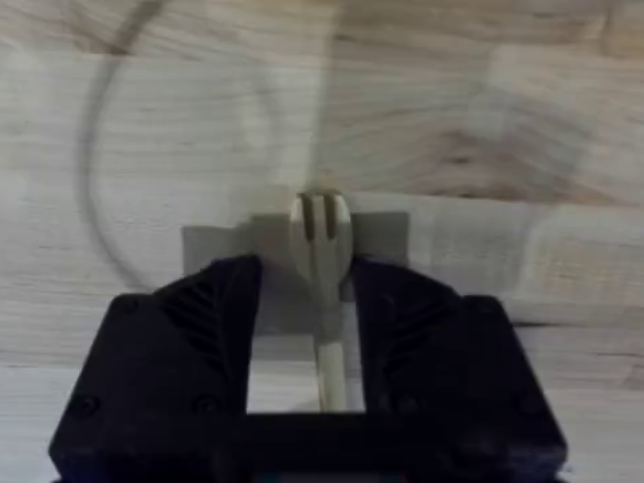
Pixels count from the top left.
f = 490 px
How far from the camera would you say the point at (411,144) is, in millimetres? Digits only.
186
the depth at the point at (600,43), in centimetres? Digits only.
18
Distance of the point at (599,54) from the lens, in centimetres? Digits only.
18
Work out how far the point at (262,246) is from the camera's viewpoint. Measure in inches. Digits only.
8
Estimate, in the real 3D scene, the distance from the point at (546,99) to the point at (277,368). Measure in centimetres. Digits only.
16
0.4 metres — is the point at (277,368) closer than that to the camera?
yes
